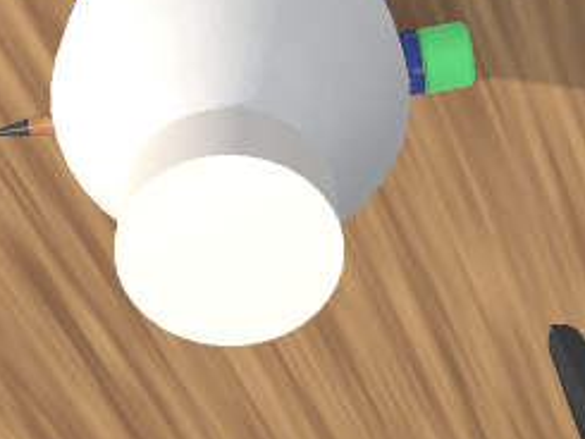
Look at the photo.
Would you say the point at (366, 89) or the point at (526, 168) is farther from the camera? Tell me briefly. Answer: The point at (526, 168).
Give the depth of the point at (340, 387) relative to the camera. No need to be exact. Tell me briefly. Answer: Around 34 cm.
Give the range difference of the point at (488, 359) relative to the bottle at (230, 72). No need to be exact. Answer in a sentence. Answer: It's 18 cm farther away.
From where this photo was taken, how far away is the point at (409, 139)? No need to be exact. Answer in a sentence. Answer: It's about 30 cm away.
